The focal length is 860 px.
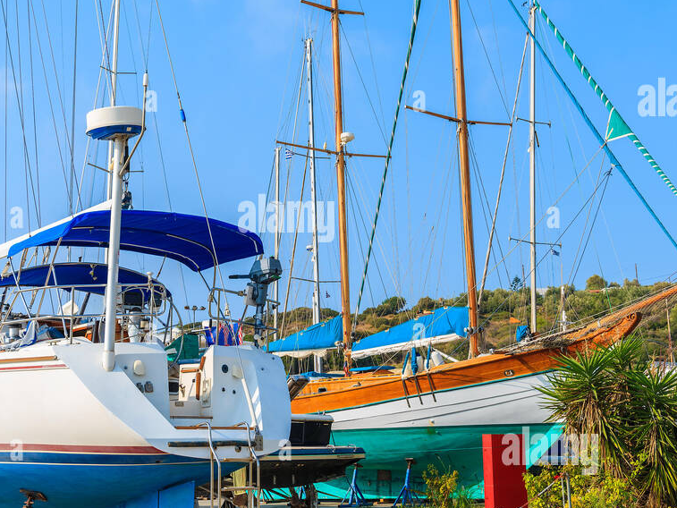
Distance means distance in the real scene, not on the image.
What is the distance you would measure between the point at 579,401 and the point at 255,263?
5414 millimetres

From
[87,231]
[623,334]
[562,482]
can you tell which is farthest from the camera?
[623,334]

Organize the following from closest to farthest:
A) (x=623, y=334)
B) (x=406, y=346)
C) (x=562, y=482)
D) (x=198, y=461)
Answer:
(x=198, y=461)
(x=562, y=482)
(x=623, y=334)
(x=406, y=346)

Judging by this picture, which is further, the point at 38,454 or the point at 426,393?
the point at 426,393

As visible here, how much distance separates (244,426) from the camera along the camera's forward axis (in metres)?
9.02

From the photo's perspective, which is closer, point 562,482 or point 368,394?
point 562,482

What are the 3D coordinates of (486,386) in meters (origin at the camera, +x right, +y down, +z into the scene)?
(3.52, 3.17, 20.73)

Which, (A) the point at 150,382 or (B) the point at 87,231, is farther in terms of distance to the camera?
(B) the point at 87,231

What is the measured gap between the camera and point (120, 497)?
851 cm

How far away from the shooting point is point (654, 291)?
20096mm

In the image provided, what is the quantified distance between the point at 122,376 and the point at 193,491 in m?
1.40

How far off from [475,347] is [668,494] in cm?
968

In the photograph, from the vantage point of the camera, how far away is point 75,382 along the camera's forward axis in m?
7.87

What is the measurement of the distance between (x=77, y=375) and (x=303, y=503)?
39.8ft

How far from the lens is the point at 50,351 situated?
8.00 metres

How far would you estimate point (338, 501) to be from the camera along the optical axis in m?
25.2

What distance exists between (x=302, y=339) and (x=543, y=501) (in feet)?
46.4

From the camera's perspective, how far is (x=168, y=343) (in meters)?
10.5

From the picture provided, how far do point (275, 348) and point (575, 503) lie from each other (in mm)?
14478

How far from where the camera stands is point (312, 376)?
25474 millimetres

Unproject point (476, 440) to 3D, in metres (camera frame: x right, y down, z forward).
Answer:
(3.33, 4.54, 21.15)

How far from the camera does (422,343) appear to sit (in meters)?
22.7

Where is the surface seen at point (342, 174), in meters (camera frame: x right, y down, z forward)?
(0.13, -2.67, 29.19)
